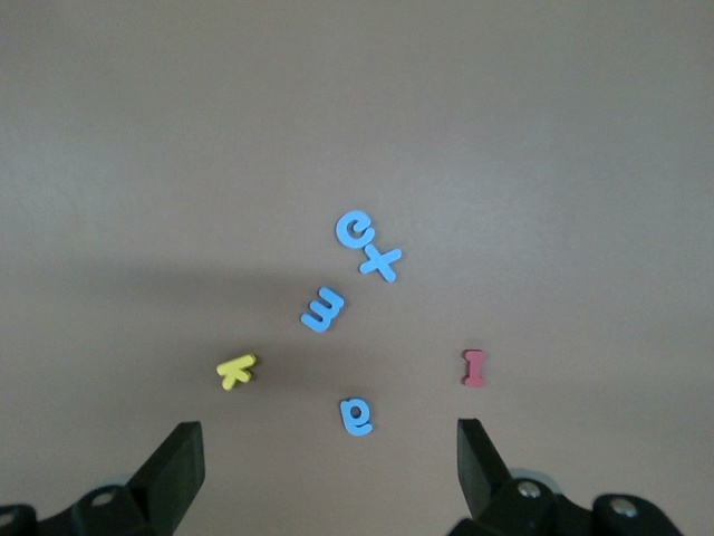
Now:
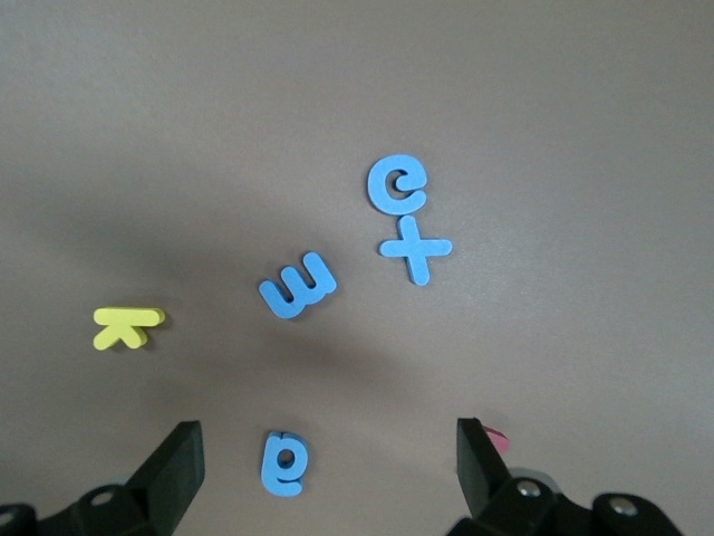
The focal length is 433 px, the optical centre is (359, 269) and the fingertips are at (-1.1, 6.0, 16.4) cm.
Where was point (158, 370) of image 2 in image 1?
[265, 389]
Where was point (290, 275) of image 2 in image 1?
[315, 305]
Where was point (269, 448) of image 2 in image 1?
[343, 409]
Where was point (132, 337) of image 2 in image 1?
[242, 375]
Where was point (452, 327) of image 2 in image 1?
[422, 298]
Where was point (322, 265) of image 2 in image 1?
[331, 292]
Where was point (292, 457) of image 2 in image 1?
[359, 410]
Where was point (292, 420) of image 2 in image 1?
[351, 389]
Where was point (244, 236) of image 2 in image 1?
[281, 293]
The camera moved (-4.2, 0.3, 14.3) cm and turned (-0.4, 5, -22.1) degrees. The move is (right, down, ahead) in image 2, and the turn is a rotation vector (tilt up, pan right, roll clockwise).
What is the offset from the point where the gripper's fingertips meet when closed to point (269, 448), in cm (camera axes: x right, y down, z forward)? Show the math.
In image 1: (343, 409)
Lens distortion: small
Corrected for the turn = (343, 409) rotated by (0.4, -5, 22.1) degrees = (254, 384)
Disparity in y = 384 − 448 = -64 px
Pixels from centre = 384 − 269 = 115 px
Depth = (focal length × move down − pixels from centre × move ahead) / disparity = (433 × 0.3 − 115 × 14.3) / (-64) = (129.9 − 1644.5) / (-64) = -1514.6 / (-64) = 23.7 cm
Right of the camera = (x − centre x) × depth / focal length = (269 − 359) × 23.7 / 433 = -4.9 cm
Down from the camera = (y − centre y) × depth / focal length = (448 − 269) × 23.7 / 433 = 9.8 cm
From the fingertips = (right, down, depth) − fingertips = (-4.9, 9.8, 23.7) − (-1.1, 6.0, 16.4) = (-3.8, 3.8, 7.3) cm
Between the fingers? no
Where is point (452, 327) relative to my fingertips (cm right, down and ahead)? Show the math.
In image 1: (422, 298)
Lens distortion: small
Corrected for the turn = (422, 298) rotated by (0.4, -5, 22.1) degrees = (370, 309)
Disparity in x = 370 − 452 = -82 px
Pixels from centre = 370 − 359 = 11 px
Depth = (focal length × move right − pixels from centre × move ahead) / disparity = (433 × (-4.2) − 11 × 14.3) / (-82) = (-1818.6 − 157.3) / (-82) = -1975.9 / (-82) = 24.1 cm
Right of the camera = (x − centre x) × depth / focal length = (452 − 359) × 24.1 / 433 = 5.2 cm
Down from the camera = (y − centre y) × depth / focal length = (327 − 269) × 24.1 / 433 = 3.2 cm
From the fingertips = (right, down, depth) − fingertips = (5.2, 3.2, 24.1) − (-1.1, 6.0, 16.4) = (6.3, -2.8, 7.7) cm
Between the fingers? no
